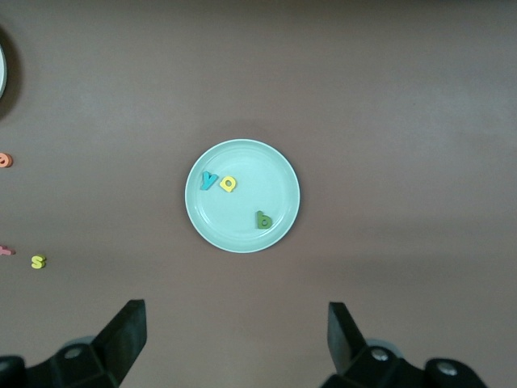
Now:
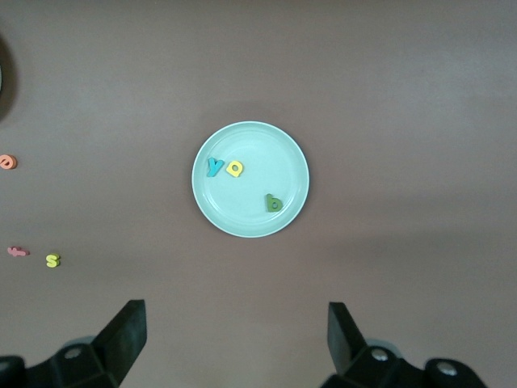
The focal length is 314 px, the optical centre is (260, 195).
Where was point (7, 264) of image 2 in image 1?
out of view
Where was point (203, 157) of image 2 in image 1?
[197, 170]
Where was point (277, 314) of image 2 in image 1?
[259, 330]
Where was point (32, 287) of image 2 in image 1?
[14, 287]
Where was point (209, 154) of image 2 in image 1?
[204, 168]
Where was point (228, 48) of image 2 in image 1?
[230, 67]
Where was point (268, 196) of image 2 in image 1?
[259, 213]
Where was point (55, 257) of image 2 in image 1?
[41, 258]
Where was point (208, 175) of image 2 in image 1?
[201, 188]
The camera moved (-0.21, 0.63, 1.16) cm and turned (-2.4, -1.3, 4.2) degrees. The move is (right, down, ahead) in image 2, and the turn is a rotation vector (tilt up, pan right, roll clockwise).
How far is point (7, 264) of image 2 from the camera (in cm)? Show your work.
In image 1: out of view, so can't triangulate
Estimated depth: about 59.1 cm
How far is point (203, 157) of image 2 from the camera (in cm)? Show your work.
In image 1: (197, 170)
Lens distortion: small
With the camera's turn undone = (197, 170) rotated by (2.4, 1.3, -4.2) degrees = (202, 161)
Shift in y = 161 - 157 = 4 px, too small to triangulate
Estimated depth: about 52.9 cm
